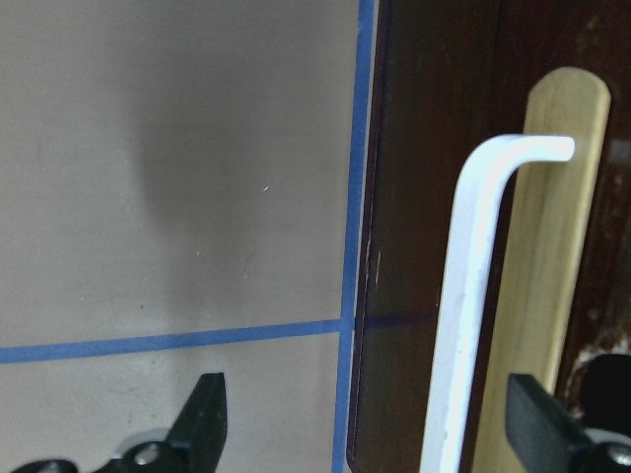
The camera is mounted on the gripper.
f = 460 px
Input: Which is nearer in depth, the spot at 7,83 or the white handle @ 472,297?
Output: the white handle @ 472,297
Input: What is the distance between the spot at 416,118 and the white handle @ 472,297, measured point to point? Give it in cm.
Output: roughly 12.5 cm
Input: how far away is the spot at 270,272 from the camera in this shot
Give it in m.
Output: roughly 0.297 m
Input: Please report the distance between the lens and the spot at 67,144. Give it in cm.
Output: roughly 24.5 cm
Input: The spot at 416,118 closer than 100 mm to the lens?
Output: no
